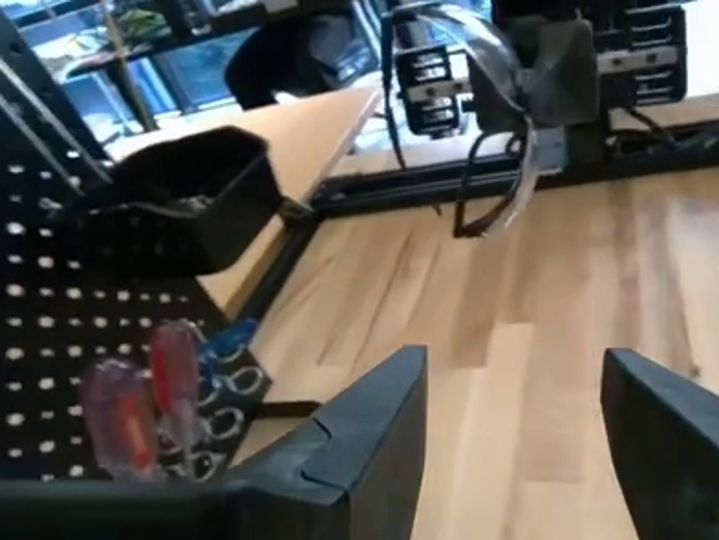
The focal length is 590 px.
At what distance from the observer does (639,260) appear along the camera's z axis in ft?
1.74

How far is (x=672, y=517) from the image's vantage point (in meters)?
0.07

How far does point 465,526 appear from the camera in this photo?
1.312 ft

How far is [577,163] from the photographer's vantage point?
2.177 feet

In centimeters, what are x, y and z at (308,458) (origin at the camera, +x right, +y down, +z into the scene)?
(-0.5, 2.1, 6.7)

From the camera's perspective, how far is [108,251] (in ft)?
1.24

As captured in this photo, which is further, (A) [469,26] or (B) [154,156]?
(B) [154,156]

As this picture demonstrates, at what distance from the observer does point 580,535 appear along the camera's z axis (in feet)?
1.18

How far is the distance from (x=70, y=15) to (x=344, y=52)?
5.913 ft

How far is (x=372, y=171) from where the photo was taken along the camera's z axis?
86.0 cm

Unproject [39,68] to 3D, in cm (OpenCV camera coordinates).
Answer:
(-19.3, -12.3, 39.4)

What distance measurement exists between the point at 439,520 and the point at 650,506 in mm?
362

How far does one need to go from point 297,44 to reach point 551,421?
2187 mm

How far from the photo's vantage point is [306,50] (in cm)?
233.1

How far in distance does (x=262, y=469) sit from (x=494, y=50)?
332 mm

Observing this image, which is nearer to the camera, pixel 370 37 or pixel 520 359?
pixel 520 359

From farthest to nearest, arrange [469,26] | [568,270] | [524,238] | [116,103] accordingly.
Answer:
[116,103] → [524,238] → [568,270] → [469,26]

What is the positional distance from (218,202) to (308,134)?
78.4 centimetres

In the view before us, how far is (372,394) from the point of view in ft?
0.28

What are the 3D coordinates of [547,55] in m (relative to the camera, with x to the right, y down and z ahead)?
(0.110, -0.125, 0.332)

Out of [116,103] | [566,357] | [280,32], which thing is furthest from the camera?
[116,103]

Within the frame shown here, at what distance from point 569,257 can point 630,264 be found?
0.205 feet

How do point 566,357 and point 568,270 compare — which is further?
point 568,270
